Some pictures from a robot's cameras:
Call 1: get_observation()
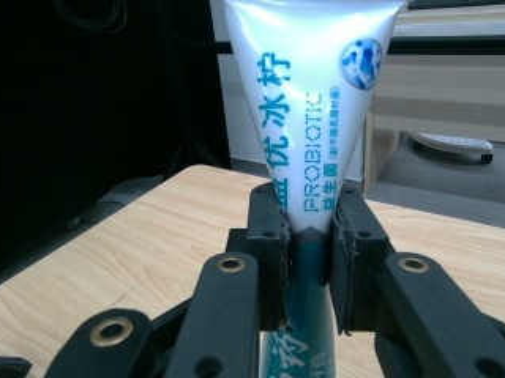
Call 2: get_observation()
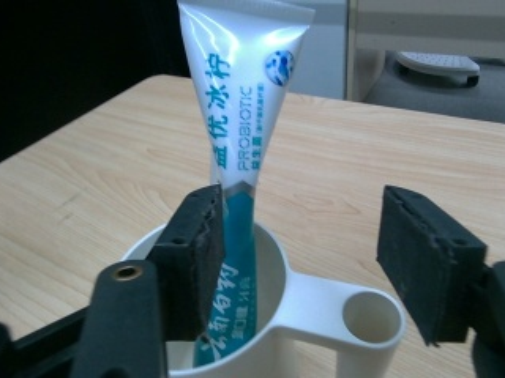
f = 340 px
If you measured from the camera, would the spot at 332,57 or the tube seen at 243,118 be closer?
The tube seen at 243,118.
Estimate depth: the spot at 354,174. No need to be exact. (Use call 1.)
~1504 millimetres.
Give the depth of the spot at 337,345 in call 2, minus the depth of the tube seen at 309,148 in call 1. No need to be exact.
35 millimetres.
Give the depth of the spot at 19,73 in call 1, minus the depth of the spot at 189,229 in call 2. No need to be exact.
1025 millimetres.
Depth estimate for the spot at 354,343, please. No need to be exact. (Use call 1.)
~283 millimetres.
